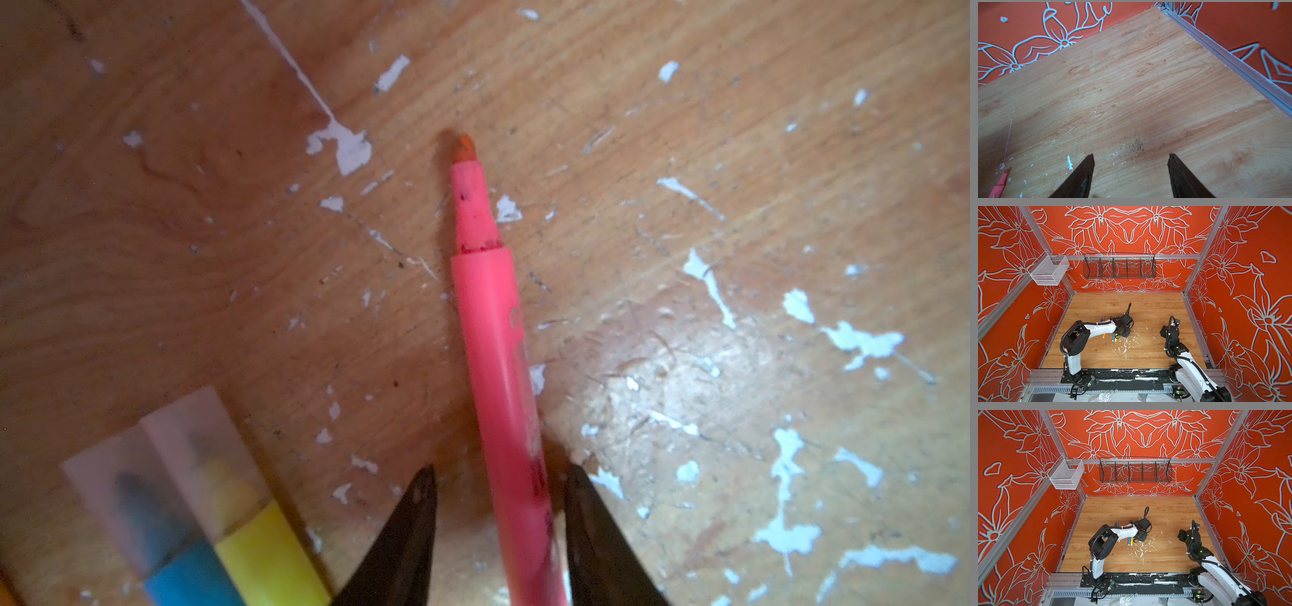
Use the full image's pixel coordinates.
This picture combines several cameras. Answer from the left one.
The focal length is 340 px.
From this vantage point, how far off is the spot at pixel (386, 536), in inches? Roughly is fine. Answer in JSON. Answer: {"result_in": 3}
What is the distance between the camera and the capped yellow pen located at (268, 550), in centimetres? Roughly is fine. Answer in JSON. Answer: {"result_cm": 9}
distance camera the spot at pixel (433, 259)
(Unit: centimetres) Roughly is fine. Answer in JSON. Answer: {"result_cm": 9}
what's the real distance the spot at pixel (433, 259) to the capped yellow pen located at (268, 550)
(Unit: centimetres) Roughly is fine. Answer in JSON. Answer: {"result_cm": 9}
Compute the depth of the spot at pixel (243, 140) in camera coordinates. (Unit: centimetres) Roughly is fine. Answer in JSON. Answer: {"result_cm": 9}
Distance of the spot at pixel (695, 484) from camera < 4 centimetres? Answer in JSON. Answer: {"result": false}
